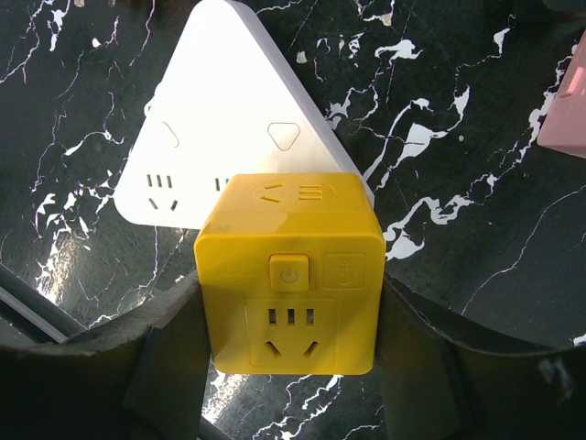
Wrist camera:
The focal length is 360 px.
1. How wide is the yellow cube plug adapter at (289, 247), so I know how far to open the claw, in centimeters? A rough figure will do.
6 cm
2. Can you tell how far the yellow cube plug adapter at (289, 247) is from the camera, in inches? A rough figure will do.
4 in
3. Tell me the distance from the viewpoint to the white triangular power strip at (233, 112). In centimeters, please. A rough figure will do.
17 cm
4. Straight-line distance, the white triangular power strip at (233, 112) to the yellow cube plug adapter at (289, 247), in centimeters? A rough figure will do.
10 cm
